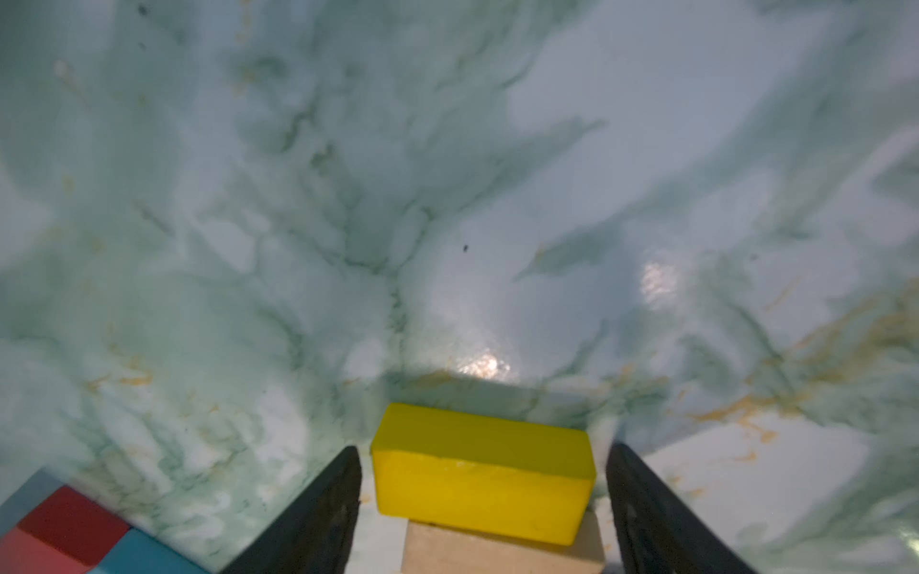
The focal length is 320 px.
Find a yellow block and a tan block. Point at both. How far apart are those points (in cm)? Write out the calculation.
Yellow block: pixel (464, 471), depth: about 8.0 cm
Tan block: pixel (442, 551), depth: about 9.5 cm
Offset in the image plane: about 3.1 cm
Depth offset = 9.5 - 8.0 = 1.5 cm
Total distance = sqrt(offset in the image plane^2 + depth offset^2) = sqrt(3.1^2 + 1.5^2) = 3.4 cm
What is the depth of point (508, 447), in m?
0.08
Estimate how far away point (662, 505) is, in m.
0.07
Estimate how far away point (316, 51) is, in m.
0.06
